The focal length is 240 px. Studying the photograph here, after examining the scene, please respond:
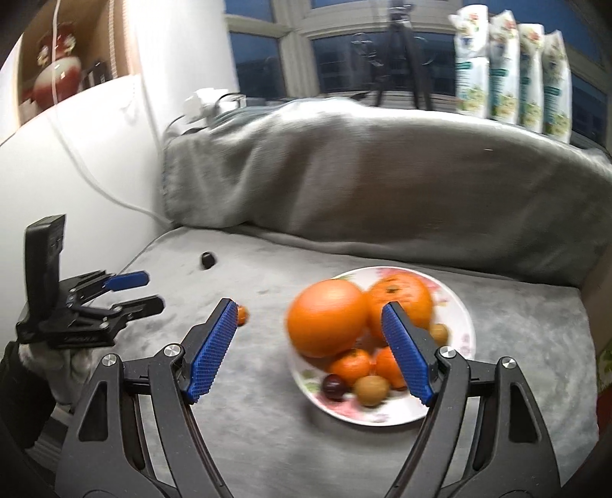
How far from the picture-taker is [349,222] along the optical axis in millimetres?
320

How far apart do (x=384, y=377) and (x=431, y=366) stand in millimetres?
121

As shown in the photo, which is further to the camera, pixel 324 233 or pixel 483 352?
pixel 324 233

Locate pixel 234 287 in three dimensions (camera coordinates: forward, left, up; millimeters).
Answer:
(319, 105, -65)

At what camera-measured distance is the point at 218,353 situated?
0.086 meters

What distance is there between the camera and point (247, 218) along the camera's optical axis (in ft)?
1.327

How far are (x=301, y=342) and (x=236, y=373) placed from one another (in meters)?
0.096

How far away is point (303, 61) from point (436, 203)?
971 mm

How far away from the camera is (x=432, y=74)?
0.905 m

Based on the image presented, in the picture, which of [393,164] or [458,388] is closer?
[458,388]

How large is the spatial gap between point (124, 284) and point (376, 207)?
327 millimetres

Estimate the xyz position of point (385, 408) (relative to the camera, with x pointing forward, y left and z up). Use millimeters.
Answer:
(146, -62, -134)

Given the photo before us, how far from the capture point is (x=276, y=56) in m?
0.801

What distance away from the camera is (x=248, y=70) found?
730 mm

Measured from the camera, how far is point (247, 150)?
1.031 feet

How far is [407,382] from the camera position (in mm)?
74

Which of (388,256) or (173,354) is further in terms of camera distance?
(388,256)
